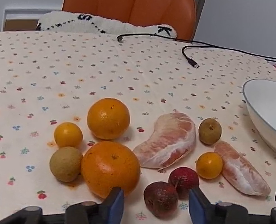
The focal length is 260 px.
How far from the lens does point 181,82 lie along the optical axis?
37.8cm

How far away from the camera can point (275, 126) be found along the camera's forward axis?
318 millimetres

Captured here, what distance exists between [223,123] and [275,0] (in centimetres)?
115.8

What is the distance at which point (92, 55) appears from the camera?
0.41 m

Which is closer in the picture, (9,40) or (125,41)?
(9,40)

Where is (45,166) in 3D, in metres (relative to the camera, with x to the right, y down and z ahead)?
(-0.076, 0.043, 0.196)

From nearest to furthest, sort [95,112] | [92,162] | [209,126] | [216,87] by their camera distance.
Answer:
[92,162] < [95,112] < [209,126] < [216,87]

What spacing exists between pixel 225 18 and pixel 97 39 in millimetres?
1304

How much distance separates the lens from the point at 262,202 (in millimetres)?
203

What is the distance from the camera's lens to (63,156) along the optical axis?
181 millimetres

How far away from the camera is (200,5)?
5.725 feet

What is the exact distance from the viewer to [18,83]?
293mm

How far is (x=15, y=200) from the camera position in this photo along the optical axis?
0.532 ft

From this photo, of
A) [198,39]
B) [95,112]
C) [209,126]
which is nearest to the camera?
[95,112]

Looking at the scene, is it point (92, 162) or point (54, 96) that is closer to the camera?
point (92, 162)

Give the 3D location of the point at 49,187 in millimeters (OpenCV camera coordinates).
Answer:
(-67, 55, 179)

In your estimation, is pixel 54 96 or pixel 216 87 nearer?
pixel 54 96

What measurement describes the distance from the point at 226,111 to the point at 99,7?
2.370ft

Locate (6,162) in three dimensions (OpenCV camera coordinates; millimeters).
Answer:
(-109, 39, 189)

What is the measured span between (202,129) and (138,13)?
0.76 metres

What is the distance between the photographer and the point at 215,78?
1.394 feet

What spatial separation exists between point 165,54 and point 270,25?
3.224 feet

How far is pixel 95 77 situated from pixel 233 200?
23.3 cm
